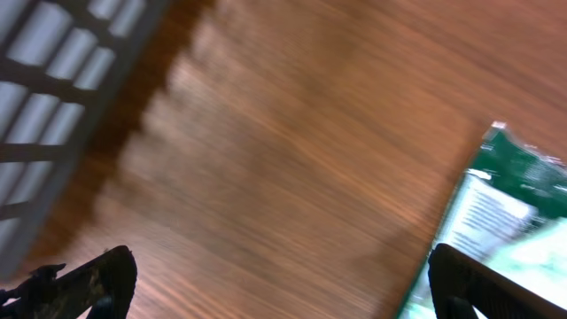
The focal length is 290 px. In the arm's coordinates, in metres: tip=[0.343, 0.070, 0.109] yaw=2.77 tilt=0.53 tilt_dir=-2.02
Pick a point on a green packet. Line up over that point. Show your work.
Green packet: at (505, 221)
Going straight down, the gripper lands at: (275, 216)
Gap right in the image ≈ 0.170 m
Gap up in the image ≈ 0.000 m
Image right, in the arm's axes = (cos(yaw), sin(yaw)) = (cos(2.77), sin(2.77)) = (-0.932, 0.363)
Image up, in the arm's axes = (-sin(yaw), cos(yaw)) = (-0.363, -0.932)
Move = gap right × image right + gap up × image up = 0.170 × (-0.932, 0.363) + 0.000 × (-0.363, -0.932) = (-0.158, 0.062) m
New position = tip + move = (0.343, 0.070) + (-0.158, 0.062) = (0.185, 0.132) m
Distance to move = √((-0.158)² + 0.062²) = 0.170 m
Lined up before the move (within 0.02 m)? 0.170 ≥ 0.02, so no
